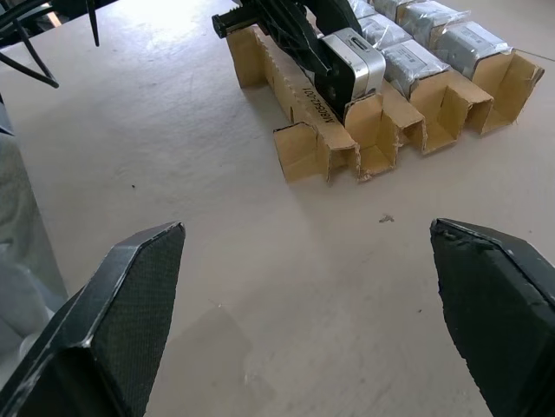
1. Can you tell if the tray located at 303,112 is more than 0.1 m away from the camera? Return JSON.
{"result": true}
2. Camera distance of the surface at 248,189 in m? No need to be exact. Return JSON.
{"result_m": 0.24}
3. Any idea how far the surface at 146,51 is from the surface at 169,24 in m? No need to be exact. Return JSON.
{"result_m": 0.07}
